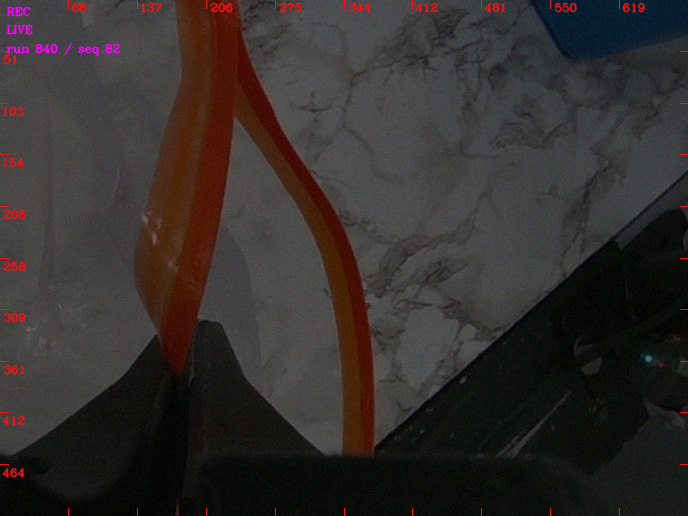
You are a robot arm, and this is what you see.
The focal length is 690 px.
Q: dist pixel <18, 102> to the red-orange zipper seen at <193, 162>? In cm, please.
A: Around 23.2 cm.
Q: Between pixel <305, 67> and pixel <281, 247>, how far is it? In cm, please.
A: Around 11.3 cm.
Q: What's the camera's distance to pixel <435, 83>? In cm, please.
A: Around 48.6 cm.
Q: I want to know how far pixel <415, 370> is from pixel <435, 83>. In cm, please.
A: Around 19.5 cm.
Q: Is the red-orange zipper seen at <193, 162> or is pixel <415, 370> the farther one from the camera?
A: Pixel <415, 370>.
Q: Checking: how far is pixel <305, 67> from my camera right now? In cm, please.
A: Around 41.7 cm.
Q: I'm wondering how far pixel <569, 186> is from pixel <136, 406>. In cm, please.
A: Around 51.1 cm.
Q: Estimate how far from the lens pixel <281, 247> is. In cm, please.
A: Around 38.9 cm.
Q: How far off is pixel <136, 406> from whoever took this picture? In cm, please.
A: Around 9.2 cm.
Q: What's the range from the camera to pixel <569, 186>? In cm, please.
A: Around 55.9 cm.
